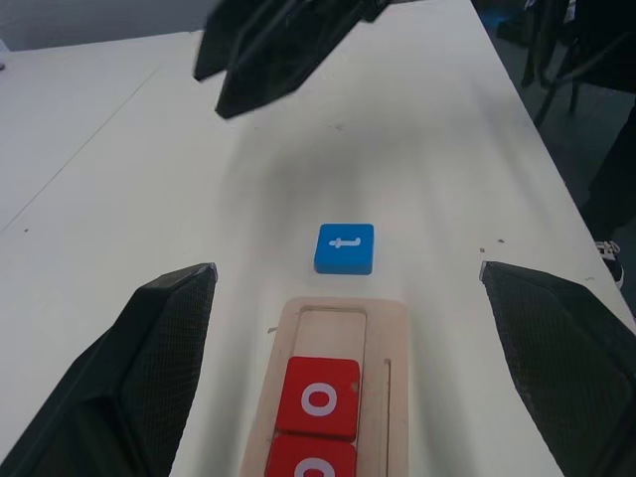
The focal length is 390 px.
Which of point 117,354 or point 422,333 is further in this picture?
point 422,333

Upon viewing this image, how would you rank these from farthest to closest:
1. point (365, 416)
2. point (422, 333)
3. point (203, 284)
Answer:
1. point (422, 333)
2. point (365, 416)
3. point (203, 284)

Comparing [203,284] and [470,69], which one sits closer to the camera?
[203,284]

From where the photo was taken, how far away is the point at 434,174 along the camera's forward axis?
0.883ft

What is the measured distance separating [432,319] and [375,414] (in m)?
0.07

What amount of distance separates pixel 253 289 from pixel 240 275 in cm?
1.4

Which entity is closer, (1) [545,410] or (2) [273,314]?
(1) [545,410]

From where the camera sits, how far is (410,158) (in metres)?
0.29

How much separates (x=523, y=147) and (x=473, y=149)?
34 mm

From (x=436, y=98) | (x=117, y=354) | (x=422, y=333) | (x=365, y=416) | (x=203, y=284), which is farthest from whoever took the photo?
(x=436, y=98)

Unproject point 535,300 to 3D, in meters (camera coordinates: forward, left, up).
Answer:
(0.079, -0.044, -0.012)

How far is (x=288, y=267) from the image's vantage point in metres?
0.22

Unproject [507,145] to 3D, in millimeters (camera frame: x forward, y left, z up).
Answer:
(282, -138, 70)

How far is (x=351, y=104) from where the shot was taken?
13.96 inches

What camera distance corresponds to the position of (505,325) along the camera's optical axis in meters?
0.09

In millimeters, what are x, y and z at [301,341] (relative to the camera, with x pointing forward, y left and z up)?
(167, 7, -43)

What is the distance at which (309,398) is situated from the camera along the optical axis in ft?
0.45

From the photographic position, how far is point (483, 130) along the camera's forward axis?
30.1cm

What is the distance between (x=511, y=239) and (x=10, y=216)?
367 mm

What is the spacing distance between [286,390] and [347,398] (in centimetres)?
2.2

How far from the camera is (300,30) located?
0.13 m

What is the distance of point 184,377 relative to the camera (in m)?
0.08

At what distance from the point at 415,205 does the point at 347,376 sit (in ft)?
0.45
